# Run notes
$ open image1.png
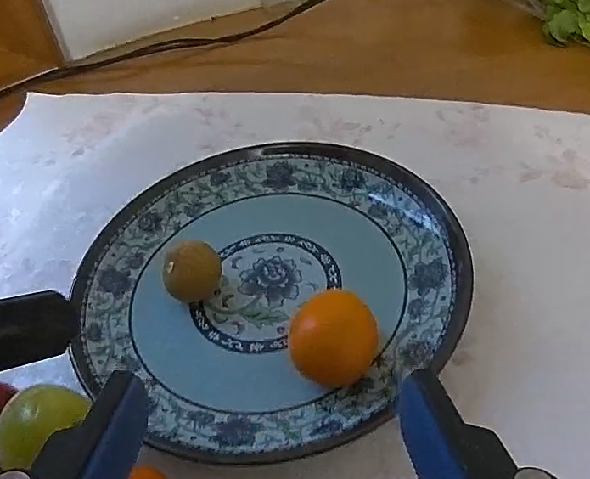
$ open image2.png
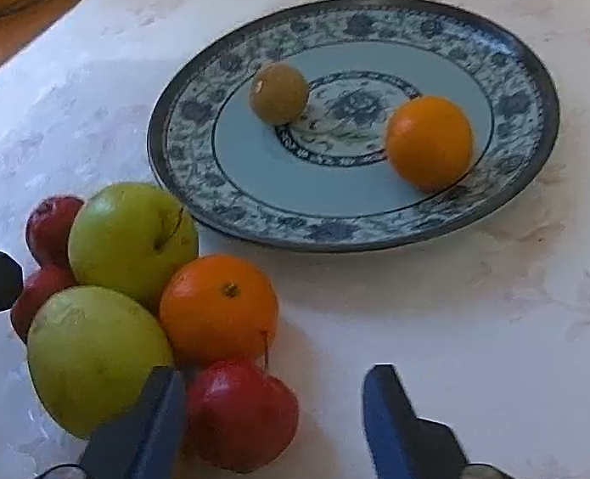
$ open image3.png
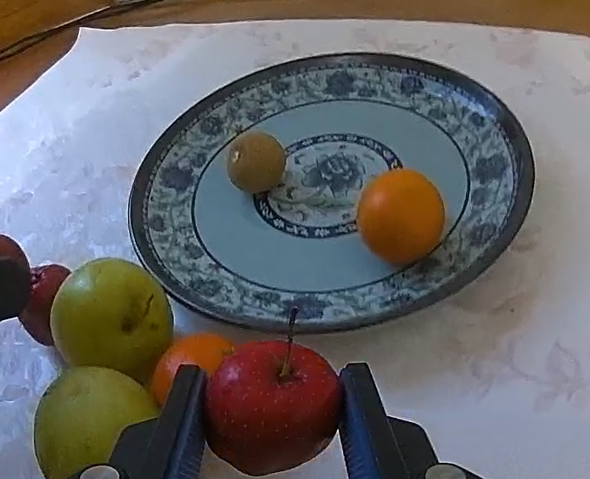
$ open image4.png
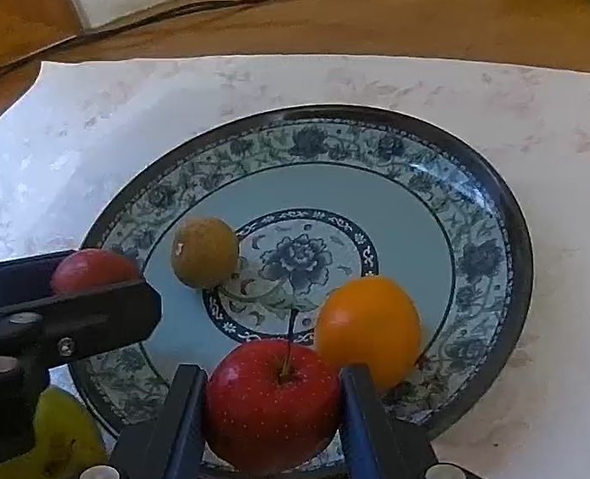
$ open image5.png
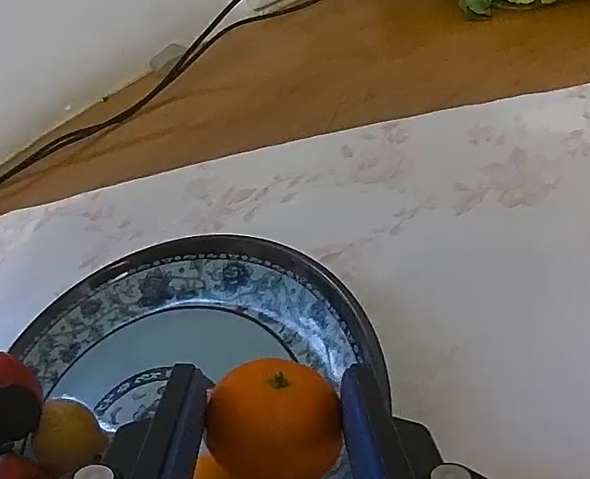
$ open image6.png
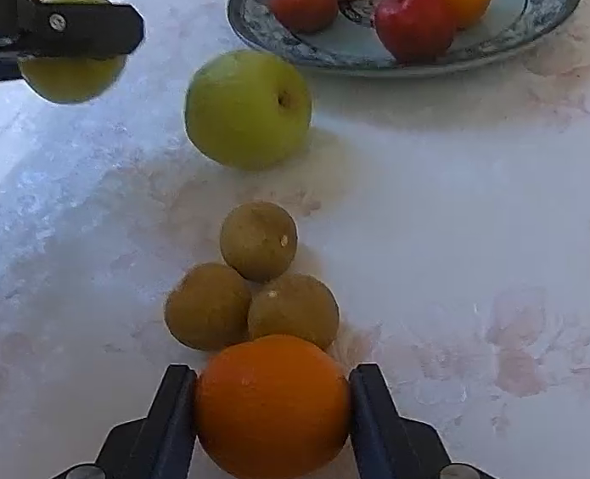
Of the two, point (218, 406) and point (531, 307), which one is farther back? point (531, 307)
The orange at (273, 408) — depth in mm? 103
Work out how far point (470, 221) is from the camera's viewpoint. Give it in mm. 160
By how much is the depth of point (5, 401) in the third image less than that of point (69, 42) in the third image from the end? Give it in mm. 278
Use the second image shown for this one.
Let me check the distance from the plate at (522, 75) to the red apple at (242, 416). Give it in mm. 185
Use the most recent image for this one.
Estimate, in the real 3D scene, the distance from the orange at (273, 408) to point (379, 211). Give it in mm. 88
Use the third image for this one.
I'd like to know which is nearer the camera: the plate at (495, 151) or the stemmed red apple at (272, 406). stemmed red apple
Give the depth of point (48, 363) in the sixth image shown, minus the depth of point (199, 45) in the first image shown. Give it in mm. -302
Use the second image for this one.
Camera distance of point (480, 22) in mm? 235
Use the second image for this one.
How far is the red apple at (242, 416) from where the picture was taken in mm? 128
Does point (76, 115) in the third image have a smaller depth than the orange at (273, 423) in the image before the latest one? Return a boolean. false
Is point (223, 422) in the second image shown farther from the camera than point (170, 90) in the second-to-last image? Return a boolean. false
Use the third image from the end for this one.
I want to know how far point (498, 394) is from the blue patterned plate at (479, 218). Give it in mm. 68
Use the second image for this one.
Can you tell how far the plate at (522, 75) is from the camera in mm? 211
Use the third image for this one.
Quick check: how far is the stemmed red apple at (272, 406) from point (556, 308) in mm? 123
